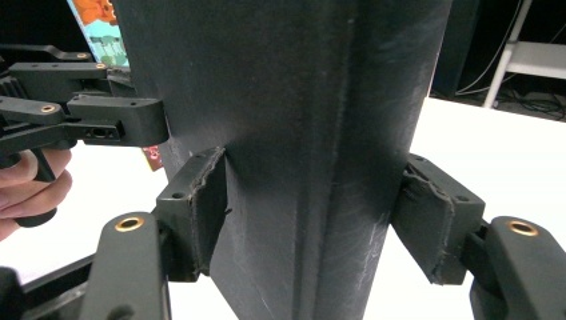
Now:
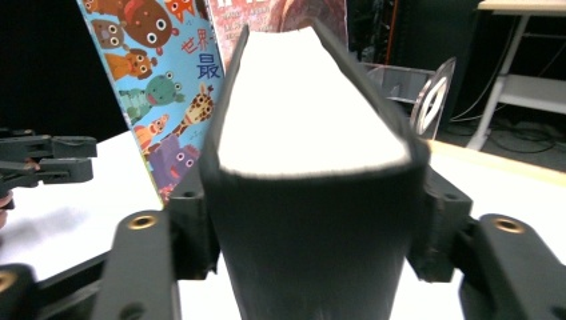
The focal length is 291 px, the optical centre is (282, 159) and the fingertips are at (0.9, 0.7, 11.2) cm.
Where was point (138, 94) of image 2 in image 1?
[111, 41]
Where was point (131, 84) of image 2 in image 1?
[103, 31]
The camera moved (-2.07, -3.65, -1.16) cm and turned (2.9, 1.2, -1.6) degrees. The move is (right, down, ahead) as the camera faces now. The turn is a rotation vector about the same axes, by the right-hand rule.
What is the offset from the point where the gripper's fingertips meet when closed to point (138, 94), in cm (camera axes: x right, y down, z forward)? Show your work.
Match in image 1: (111, 41)
Lens distortion: small
Corrected for the turn = (111, 41) rotated by (-2.9, -1.2, 1.6) degrees = (109, 52)
Parallax in y = 52 - 94 = -42 px
Pixels from centre = 52 - 159 = -107 px
Depth = (focal length * move down - pixels from centre * move ahead) / parallax = (291 * (-3.65) - (-107) * (-1.16)) / (-42) = (-1062.15 - 124.12) / (-42) = -1186.27 / (-42) = 28.2 cm
Right of the camera ~ -14.0 cm
Down from the camera ~ -6.4 cm
Offset = (right, down, depth) - fingertips = (-14.0, -6.4, 28.2) - (0.9, 0.7, 11.2) = (-14.9, -7.1, 17.0) cm
Would the fingertips close on that exact spot? no
